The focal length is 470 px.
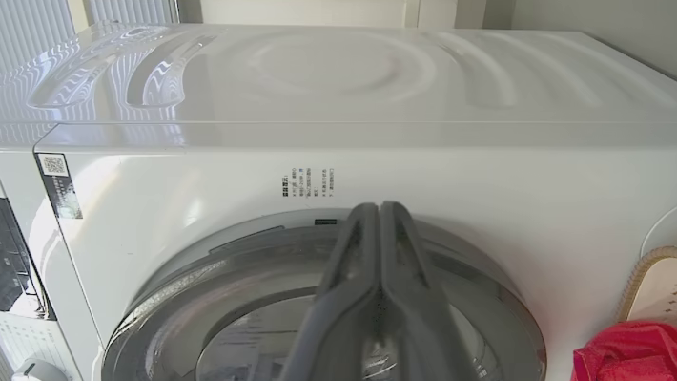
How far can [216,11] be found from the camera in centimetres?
107.6

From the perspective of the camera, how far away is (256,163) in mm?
377

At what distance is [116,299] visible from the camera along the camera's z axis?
443mm

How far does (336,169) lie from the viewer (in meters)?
0.380

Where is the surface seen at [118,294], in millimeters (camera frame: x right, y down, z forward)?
(-199, 94, 441)

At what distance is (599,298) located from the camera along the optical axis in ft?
1.520

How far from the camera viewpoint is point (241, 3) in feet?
3.494

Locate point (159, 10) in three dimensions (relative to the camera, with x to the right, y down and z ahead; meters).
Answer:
(-0.414, -0.413, 1.057)

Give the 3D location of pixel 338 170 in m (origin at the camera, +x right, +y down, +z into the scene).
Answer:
(0.001, -0.016, 0.380)

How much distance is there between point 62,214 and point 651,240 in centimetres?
53.1

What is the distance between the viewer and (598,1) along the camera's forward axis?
27.95 inches

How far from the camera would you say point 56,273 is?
0.435 meters

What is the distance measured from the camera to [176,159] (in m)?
0.375
